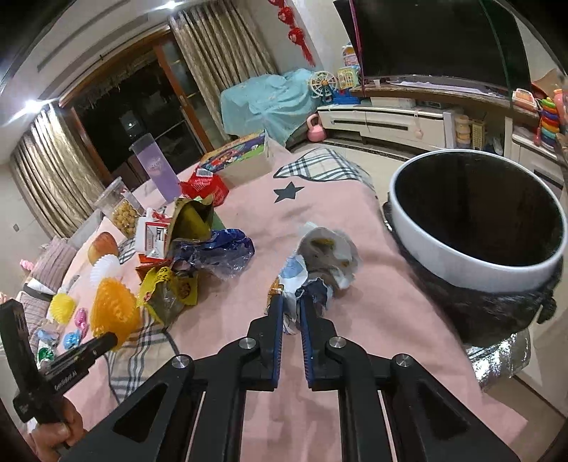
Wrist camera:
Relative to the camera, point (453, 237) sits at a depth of 248 millimeters.
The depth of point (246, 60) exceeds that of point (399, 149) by 705 millimeters.
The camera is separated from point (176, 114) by 2797 millimeters.
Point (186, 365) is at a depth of 62 millimeters.
